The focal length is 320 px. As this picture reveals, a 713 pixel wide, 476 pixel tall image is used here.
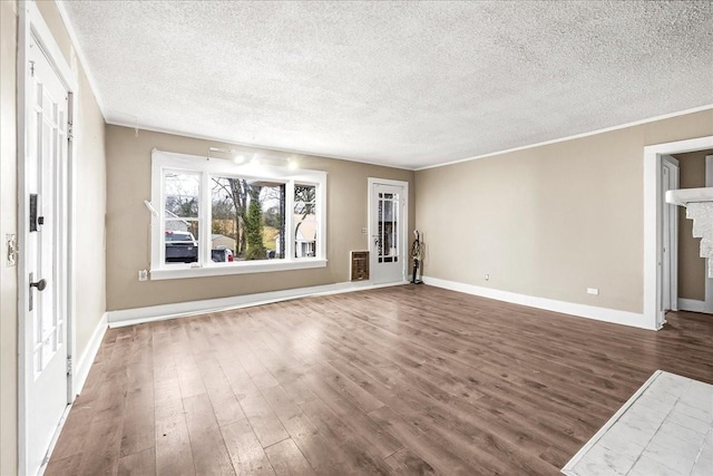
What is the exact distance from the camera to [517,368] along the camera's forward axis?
2.82 metres

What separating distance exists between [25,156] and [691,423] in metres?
3.93

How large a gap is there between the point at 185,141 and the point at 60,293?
10.2ft

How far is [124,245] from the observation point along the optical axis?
13.7ft

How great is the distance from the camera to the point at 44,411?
1732mm

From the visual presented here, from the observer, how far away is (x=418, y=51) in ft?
7.99

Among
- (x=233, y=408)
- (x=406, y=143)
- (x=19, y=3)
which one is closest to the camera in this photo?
(x=19, y=3)

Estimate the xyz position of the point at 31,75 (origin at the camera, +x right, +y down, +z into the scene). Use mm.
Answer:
(-1531, -767, 1512)

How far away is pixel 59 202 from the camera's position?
2.10m

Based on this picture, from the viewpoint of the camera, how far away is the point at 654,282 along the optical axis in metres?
3.90

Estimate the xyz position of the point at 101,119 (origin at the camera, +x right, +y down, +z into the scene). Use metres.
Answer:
(-2.97, -1.38, 3.75)

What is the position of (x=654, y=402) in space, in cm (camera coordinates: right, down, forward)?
(210, 116, 226)

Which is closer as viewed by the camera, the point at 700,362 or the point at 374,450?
the point at 374,450

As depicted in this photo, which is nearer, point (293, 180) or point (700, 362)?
point (700, 362)

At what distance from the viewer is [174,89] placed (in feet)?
10.3

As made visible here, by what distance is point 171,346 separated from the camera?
3.35 metres

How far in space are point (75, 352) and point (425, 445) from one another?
8.25 ft

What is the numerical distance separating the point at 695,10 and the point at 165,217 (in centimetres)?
549

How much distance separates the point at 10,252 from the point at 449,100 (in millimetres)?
3477

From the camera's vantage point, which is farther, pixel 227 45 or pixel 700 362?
pixel 700 362

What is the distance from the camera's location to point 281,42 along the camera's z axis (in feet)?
7.60

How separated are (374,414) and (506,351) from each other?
1752 millimetres

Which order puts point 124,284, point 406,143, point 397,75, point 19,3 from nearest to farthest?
point 19,3 → point 397,75 → point 124,284 → point 406,143
